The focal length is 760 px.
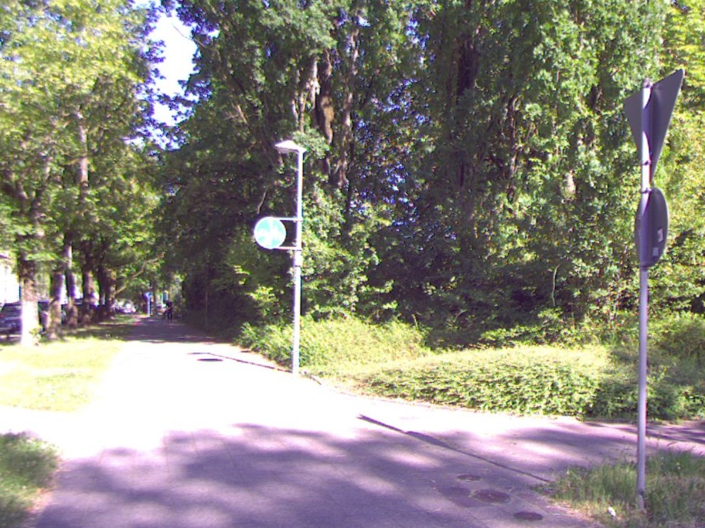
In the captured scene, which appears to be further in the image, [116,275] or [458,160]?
[116,275]

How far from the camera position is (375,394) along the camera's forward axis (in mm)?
11755

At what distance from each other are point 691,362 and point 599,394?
2881 mm

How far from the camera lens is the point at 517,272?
17305 mm

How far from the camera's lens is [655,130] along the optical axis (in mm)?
5644

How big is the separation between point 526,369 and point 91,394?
6.56 m

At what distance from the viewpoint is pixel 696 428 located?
9102 millimetres

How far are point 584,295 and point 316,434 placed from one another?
796 cm

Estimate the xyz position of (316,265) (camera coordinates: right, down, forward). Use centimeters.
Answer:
(-96, 4, 2139)

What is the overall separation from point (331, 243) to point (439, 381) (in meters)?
11.3

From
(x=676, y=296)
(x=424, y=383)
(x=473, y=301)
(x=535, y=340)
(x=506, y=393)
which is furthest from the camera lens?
(x=473, y=301)

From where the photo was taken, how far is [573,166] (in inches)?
584

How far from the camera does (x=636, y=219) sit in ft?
18.5

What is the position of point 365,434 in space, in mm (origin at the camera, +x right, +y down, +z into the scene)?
(154, 1835, 8430)

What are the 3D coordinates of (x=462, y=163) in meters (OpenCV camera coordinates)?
(3.00, -2.61, 20.50)

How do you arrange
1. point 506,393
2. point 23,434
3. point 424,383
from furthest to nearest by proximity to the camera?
1. point 424,383
2. point 506,393
3. point 23,434

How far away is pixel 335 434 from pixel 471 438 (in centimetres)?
153

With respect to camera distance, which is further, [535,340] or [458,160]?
[458,160]

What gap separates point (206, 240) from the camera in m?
31.4

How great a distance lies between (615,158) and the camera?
1267 cm

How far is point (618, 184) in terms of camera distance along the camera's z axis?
12804 millimetres

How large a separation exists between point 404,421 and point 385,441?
128 cm

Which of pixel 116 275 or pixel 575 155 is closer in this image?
pixel 575 155
